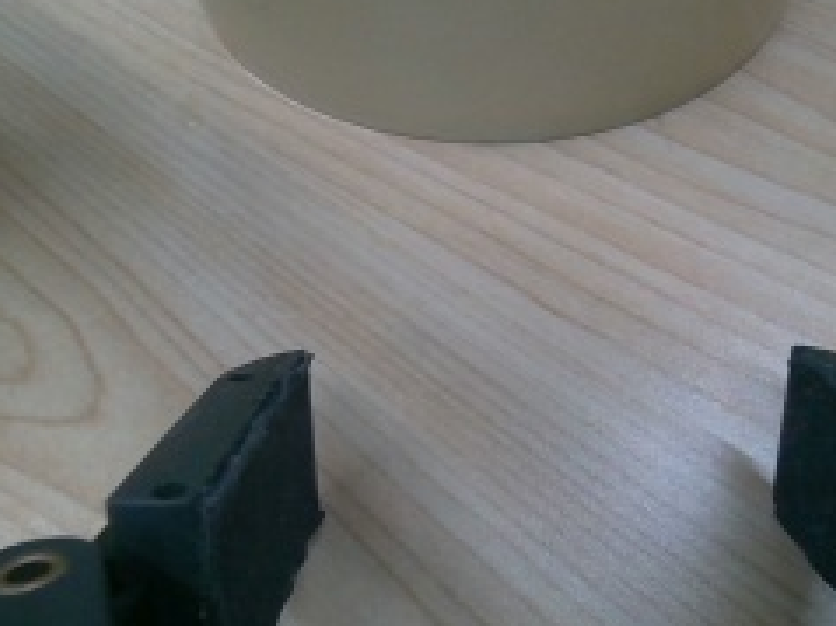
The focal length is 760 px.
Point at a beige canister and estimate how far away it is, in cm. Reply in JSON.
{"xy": [445, 33], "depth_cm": 12.0}
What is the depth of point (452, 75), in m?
0.127
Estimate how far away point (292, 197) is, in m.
0.134
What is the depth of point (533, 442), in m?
0.110
